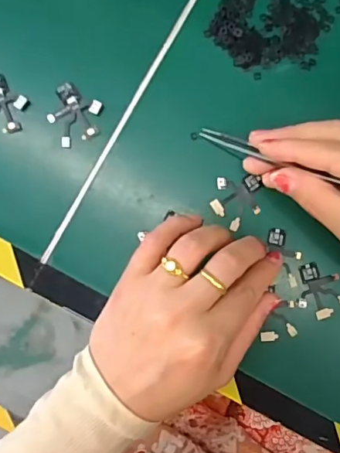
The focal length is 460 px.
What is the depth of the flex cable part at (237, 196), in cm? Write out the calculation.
Opposite edges: (234, 182), (234, 232)
Real size: about 3.1 cm
Size in pixels = 232 - 182 = 50 px
Distance = focal length * real size / size in pixels = 460 * 3.1 / 50 = 28.5 cm
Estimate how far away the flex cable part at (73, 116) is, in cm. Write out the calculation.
Opposite edges: (69, 82), (69, 148)
Real size: about 4.0 cm
Size in pixels = 148 - 82 = 66 px
Distance = focal length * real size / size in pixels = 460 * 4.0 / 66 = 27.9 cm
